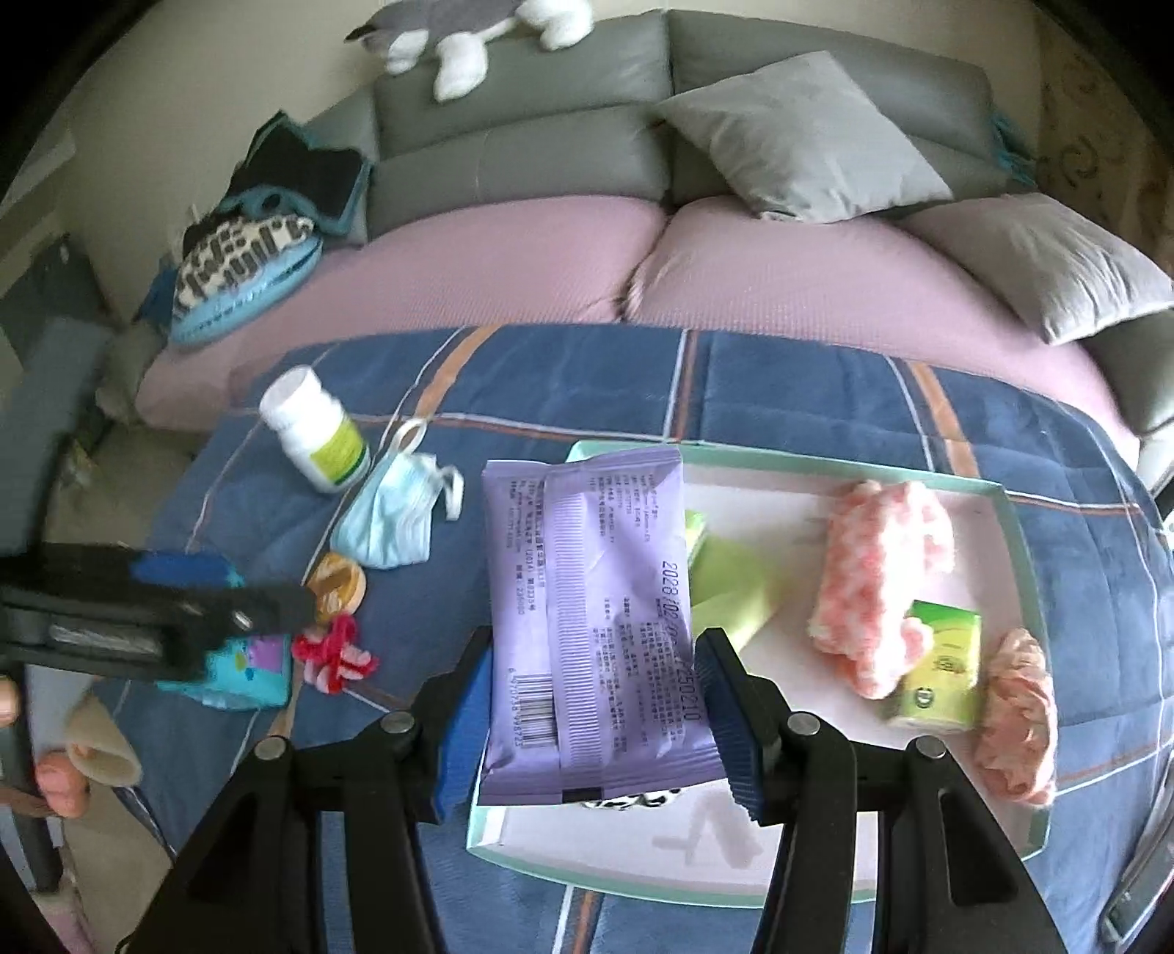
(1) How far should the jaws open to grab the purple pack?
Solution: 4.7 cm.
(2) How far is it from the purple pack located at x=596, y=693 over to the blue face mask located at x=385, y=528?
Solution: 20.9 cm.
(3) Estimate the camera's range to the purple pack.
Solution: 10.2 cm.
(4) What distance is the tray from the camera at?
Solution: 15.8 cm.
